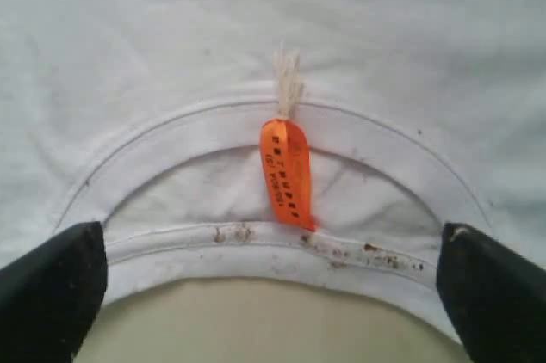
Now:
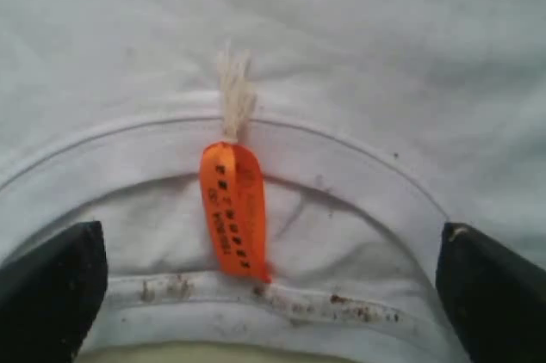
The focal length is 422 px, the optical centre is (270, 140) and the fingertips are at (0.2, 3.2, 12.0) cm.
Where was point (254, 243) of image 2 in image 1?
[302, 199]
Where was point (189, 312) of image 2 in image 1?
[251, 253]
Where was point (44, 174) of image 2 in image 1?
[145, 143]
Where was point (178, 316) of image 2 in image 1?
[243, 255]
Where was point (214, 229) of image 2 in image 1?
[271, 186]
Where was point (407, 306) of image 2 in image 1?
[431, 258]
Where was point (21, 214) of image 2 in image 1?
[127, 173]
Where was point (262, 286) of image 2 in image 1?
[308, 233]
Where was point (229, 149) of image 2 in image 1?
[282, 124]
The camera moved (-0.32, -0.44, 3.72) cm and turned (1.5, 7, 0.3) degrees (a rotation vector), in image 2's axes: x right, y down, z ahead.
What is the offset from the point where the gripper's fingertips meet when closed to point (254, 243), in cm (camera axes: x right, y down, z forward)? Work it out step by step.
Match in image 1: (302, 199)
Lens distortion: small
Corrected for the turn = (302, 199) rotated by (-1.5, -7, -0.3) degrees = (251, 210)
Disparity in y = 210 − 243 = -33 px
Pixels from centre = 210 − 140 = 70 px
Depth = (focal length × move down − pixels from centre × move ahead) ÷ disparity = (422 × (-0.44) − 70 × 3.72) ÷ (-33) = (-185.68 − 260.4) ÷ (-33) = -446.08 ÷ (-33) = 13.5 cm
Right of the camera = (x − centre x) × depth ÷ focal length = (254 − 270) × 13.5 ÷ 422 = -0.5 cm
Down from the camera = (y − centre y) × depth ÷ focal length = (243 − 140) × 13.5 ÷ 422 = 3.3 cm
Offset = (right, down, depth) − fingertips = (-0.5, 3.3, 13.5) − (0.2, 3.2, 12.0) = (-0.7, 0.1, 1.5) cm
Is that point where the fingertips would close? maybe
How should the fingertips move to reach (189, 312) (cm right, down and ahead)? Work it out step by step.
Match in image 1: (251, 253)
Lens distortion: small
Corrected for the turn = (251, 253) rotated by (-1.5, -7, -0.3) degrees = (199, 267)
Disparity in y = 267 − 312 = -45 px
Pixels from centre = 267 − 140 = 127 px
Depth = (focal length × move down − pixels from centre × move ahead) ÷ disparity = (422 × (-0.44) − 127 × 3.72) ÷ (-45) = (-185.68 − 472.44) ÷ (-45) = -658.12 ÷ (-45) = 14.6 cm
Right of the camera = (x − centre x) × depth ÷ focal length = (189 − 270) × 14.6 ÷ 422 = -2.8 cm
Down from the camera = (y − centre y) × depth ÷ focal length = (312 − 140) × 14.6 ÷ 422 = 6.0 cm
Offset = (right, down, depth) − fingertips = (-2.8, 6.0, 14.6) − (0.2, 3.2, 12.0) = (-3.0, 2.8, 2.6) cm
Is that point where the fingertips would close? no
